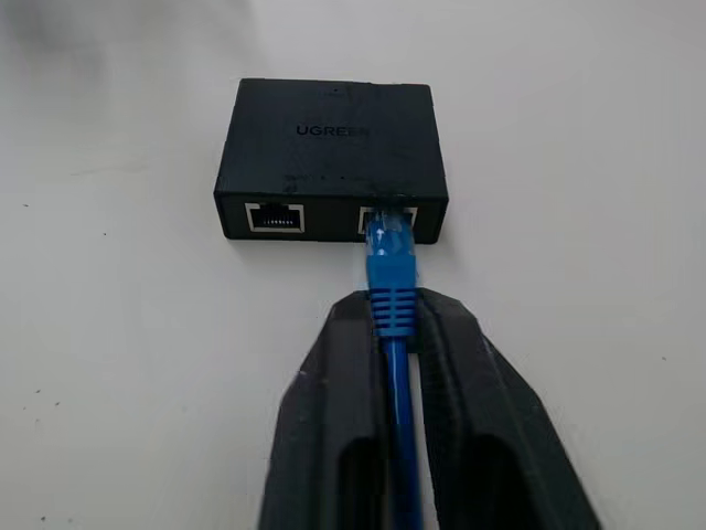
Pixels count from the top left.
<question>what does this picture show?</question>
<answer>a gripper holding a blue ethernet cable at the right port of a small black ugreen box.</answer>
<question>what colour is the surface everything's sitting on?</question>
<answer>it's white, or a pale off-white.</answer>
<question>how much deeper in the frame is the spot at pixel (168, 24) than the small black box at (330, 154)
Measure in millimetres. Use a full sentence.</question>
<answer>How much farther the spot at pixel (168, 24) is than the small black box at (330, 154) from the camera: 60 millimetres.</answer>
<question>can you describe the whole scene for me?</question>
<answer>a black ugreen box with two network ports sits on a white surface with a few dark specks on it. a dark gripper is holding a blue ethernet cable, with its plug at the right-hand port. the left-hand port is empty.</answer>
